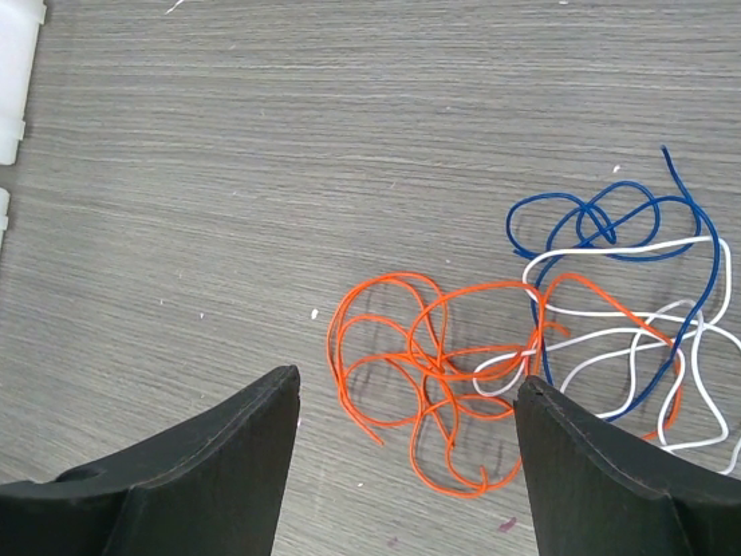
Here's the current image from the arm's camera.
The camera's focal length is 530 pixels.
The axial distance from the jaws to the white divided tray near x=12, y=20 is 32 centimetres.
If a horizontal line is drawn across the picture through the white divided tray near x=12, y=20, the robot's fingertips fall below it.
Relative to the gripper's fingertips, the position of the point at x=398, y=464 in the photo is lower.
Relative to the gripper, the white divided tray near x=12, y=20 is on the left.
